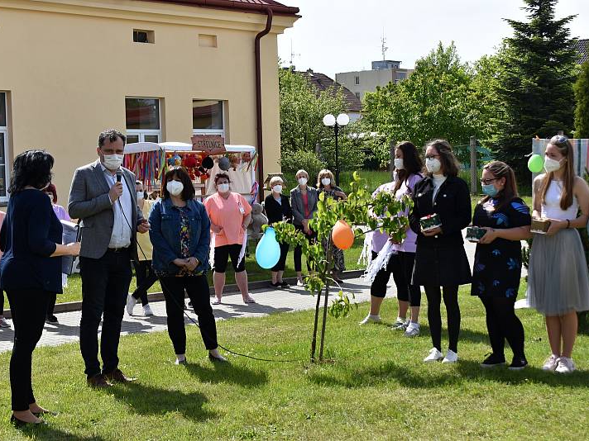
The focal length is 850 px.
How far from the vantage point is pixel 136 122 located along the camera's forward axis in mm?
20818

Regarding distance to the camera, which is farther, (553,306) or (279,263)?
(279,263)

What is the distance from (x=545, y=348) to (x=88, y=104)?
14.0 meters

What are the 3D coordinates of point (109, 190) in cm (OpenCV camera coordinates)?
(-156, -25, 718)

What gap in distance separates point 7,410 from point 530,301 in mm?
4419

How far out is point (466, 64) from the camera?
252 ft

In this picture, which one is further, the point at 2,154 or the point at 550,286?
the point at 2,154

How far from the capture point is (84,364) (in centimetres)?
802

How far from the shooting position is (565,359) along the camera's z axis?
722 cm

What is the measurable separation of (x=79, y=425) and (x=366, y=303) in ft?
22.3

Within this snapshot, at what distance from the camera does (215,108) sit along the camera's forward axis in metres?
22.1

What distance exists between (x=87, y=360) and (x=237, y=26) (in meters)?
15.9

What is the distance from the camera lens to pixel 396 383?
7041 mm

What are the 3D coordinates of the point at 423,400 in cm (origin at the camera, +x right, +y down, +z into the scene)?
(98, 137, 646)

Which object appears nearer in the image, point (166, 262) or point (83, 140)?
point (166, 262)

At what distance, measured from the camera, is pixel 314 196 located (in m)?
15.3

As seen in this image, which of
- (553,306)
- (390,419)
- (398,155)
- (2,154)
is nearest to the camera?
(390,419)

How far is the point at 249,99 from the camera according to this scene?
2244cm

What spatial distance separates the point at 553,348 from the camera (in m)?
7.36

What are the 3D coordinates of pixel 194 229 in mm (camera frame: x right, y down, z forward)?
(-935, 81, 7979)

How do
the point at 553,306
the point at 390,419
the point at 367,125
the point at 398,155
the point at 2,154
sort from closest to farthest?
the point at 390,419
the point at 553,306
the point at 398,155
the point at 2,154
the point at 367,125

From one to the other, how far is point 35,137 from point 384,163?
3225cm

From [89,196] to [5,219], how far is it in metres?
0.96
